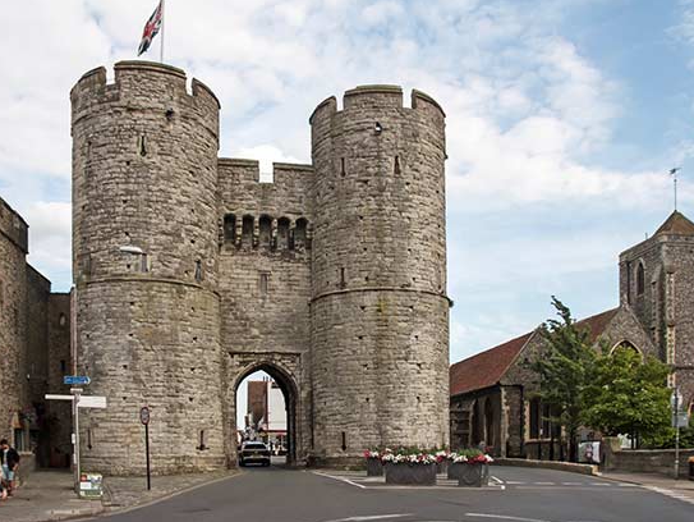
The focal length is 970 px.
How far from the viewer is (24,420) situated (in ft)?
116

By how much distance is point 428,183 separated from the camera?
3875 cm

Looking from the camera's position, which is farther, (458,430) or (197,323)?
(458,430)

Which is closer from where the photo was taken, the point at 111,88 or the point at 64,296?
the point at 111,88

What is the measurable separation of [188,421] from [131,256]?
20.4ft

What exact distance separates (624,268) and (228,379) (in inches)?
1553

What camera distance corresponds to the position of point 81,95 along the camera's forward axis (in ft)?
118

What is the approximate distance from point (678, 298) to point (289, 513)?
169ft

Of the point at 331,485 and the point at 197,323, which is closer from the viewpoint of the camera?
the point at 331,485

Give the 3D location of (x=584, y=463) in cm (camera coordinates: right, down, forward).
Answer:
(972, 828, 3972)

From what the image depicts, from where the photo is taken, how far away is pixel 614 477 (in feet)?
104

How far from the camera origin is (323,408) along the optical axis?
125 ft

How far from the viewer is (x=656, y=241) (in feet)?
211

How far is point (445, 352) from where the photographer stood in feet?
127

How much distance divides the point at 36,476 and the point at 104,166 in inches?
429

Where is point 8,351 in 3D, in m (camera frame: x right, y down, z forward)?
(-11.42, 3.04, 32.96)

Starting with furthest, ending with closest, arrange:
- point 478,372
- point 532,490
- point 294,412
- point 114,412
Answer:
1. point 478,372
2. point 294,412
3. point 114,412
4. point 532,490

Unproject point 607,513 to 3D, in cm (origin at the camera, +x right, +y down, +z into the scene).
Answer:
(457, 442, 1702)

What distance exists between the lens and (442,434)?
3806 cm

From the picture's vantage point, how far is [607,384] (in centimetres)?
4127

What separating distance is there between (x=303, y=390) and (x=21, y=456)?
1391 centimetres

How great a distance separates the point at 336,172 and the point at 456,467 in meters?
16.2

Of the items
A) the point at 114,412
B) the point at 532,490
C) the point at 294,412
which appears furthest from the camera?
the point at 294,412
